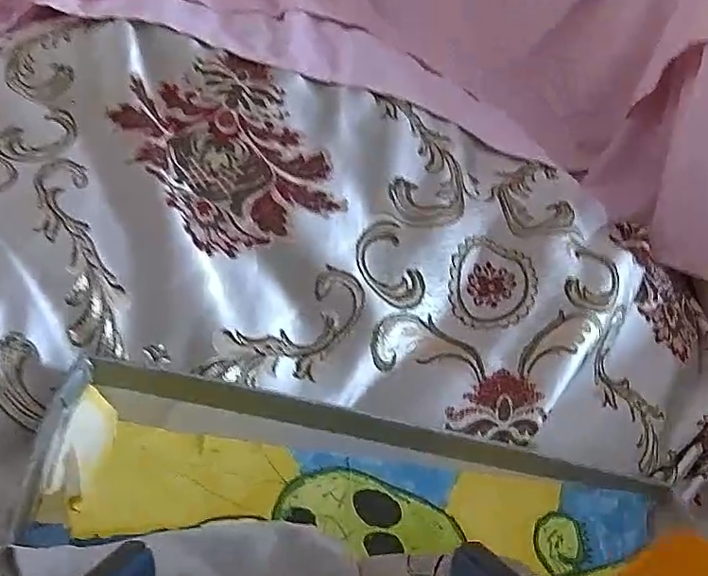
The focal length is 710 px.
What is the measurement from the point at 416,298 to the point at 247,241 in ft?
0.356

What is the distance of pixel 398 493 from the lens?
1.109 ft

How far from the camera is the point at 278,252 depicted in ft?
1.388

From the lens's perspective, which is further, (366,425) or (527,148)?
(527,148)

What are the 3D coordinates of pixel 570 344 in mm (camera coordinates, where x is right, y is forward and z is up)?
(135, 426, -33)

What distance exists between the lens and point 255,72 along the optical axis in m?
0.510

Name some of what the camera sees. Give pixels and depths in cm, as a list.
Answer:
- grey-white cloth [249, 575]: 26.1 cm
- tray [367, 428]: 35.0 cm

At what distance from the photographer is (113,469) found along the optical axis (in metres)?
0.288

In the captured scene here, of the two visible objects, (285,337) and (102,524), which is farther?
(285,337)

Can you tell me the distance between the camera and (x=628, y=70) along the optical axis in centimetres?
76.4

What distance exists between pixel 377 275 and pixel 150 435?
18.3 centimetres

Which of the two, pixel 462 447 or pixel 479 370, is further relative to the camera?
pixel 479 370

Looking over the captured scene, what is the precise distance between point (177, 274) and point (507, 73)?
1.898 feet

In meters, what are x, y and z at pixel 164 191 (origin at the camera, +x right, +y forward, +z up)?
(-0.109, 0.402, 0.058)

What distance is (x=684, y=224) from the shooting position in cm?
61.5

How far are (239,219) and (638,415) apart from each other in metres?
0.295

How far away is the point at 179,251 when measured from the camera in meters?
0.380

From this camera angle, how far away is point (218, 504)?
0.297 metres
